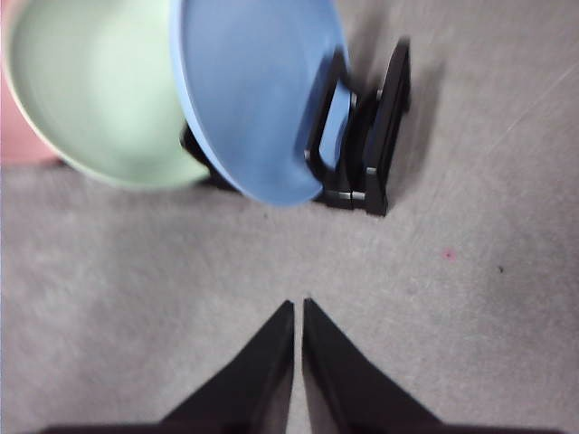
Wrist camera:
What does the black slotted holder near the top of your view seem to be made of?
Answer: Black plastic
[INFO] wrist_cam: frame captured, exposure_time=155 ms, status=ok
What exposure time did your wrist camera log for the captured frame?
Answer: The logged exposure time was 155 ms.
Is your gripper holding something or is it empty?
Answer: It looks empty
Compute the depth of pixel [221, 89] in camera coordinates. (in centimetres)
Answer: The estimated depth of pixel [221, 89] from the camera is 26.7 cm.
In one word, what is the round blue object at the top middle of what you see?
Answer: Plate
